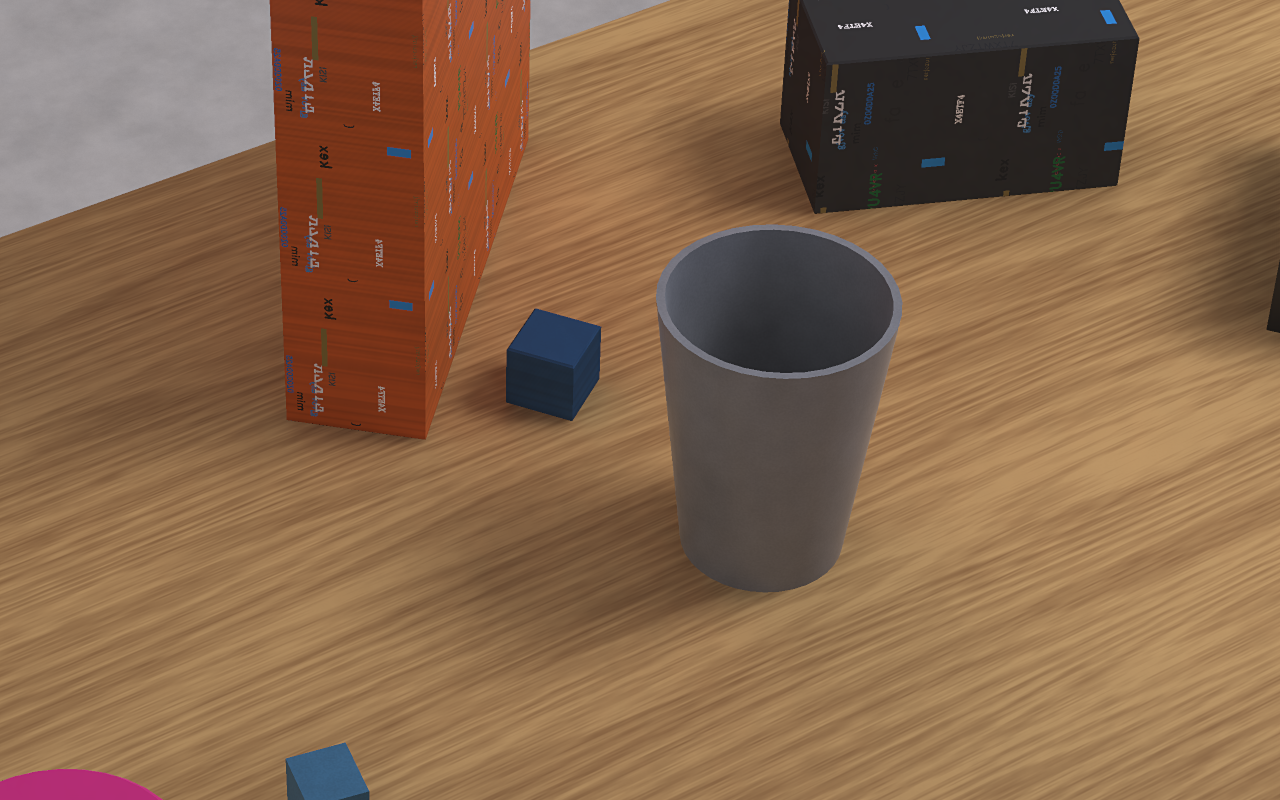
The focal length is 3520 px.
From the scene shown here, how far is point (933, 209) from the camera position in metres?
1.417

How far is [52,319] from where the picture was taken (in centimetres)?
134.5

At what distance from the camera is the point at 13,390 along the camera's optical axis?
1.312 m

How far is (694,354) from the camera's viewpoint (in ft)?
3.843

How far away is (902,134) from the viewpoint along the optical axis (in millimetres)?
1393

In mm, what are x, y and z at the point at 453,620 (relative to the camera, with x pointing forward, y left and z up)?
(1226, 65, -77)

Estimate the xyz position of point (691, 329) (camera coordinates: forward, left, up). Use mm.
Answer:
(1230, -18, 25)

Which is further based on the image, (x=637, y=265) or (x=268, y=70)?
(x=268, y=70)

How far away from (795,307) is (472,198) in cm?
15.2

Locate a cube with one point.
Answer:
(553,364)

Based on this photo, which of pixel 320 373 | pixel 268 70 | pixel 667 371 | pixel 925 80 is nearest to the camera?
pixel 667 371

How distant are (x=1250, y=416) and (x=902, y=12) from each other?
0.214 meters

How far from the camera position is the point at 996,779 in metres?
1.177

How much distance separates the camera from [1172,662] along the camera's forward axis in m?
1.222

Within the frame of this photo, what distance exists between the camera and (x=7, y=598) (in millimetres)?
1227

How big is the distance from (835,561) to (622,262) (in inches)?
7.37

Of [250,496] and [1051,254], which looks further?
[1051,254]

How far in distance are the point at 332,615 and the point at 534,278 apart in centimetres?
20.3
